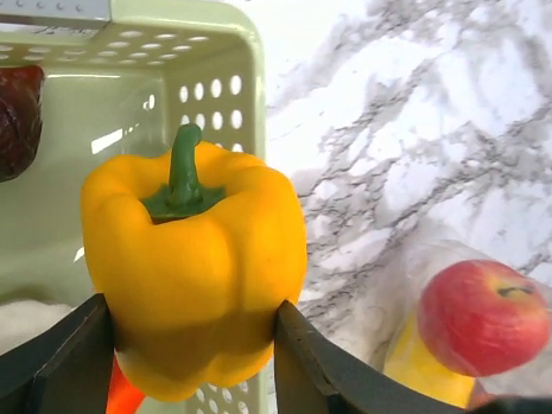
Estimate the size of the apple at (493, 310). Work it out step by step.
Actual span ≈ 7.5 cm
Endpoints: (427, 344), (537, 289)
Span in the image = √((537 − 427)² + (344 − 289)²) = 123 px
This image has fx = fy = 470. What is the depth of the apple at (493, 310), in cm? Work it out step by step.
Distance = focal length × actual span ÷ span in the image = 470 × 7.5 ÷ 123 = 28.7 cm
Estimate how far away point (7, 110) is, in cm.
18.5
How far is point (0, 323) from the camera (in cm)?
22.2
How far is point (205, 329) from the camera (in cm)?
12.8
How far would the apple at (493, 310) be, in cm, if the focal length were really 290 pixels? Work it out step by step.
Distance = focal length × actual span ÷ span in the image = 290 × 7.5 ÷ 123 = 17.7 cm
